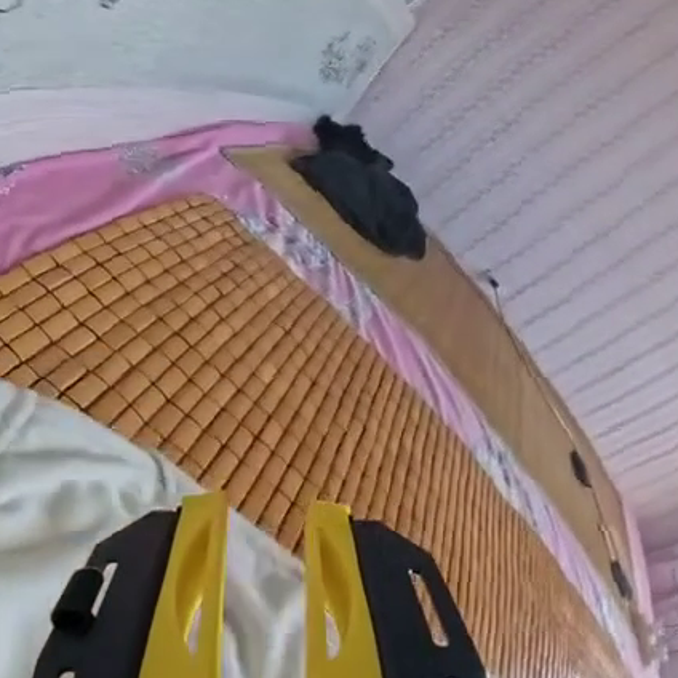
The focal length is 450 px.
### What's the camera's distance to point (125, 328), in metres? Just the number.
0.408

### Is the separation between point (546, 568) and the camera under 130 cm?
Yes.

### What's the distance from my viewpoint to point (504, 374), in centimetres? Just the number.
124.6

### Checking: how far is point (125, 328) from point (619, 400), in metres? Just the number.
1.861

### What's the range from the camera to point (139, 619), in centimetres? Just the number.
6.4

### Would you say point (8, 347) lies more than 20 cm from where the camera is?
Yes.

